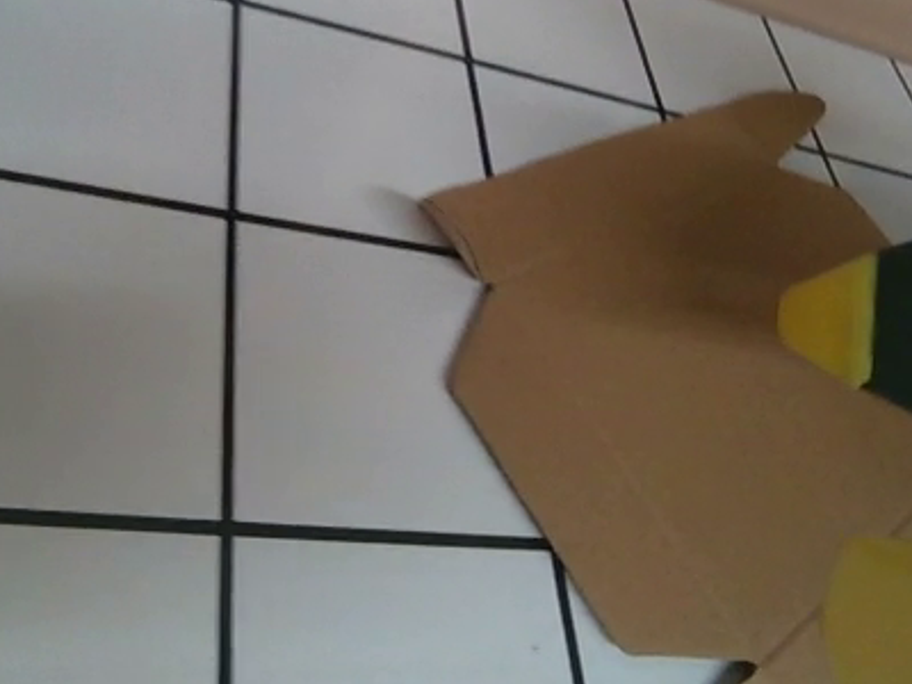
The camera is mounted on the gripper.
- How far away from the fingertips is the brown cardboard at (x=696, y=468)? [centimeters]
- 24.1 cm.
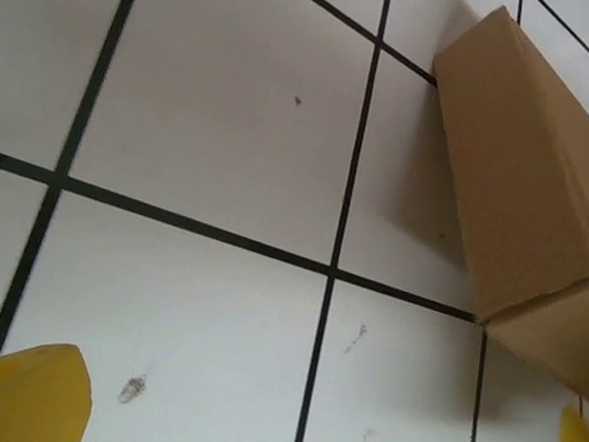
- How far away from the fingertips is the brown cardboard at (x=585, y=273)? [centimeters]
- 9.2 cm.
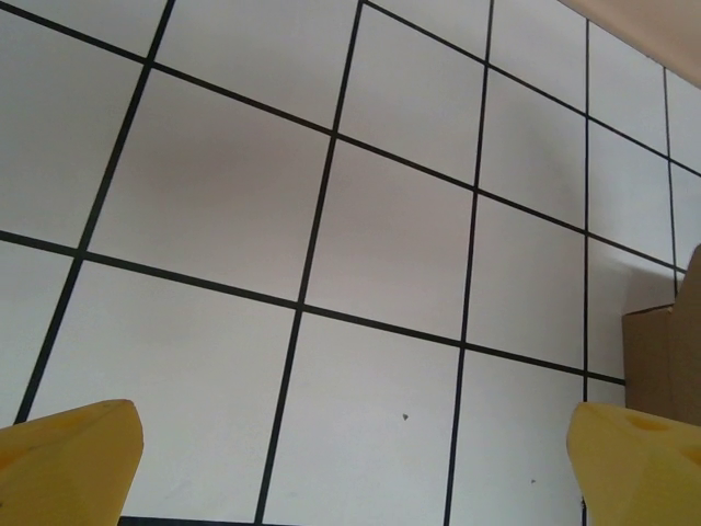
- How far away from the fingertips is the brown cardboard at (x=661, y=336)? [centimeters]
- 27.5 cm.
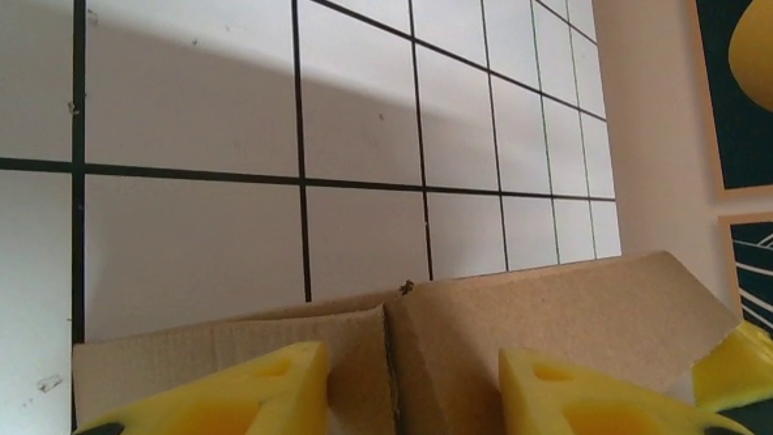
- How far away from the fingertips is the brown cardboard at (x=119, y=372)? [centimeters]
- 10.8 cm.
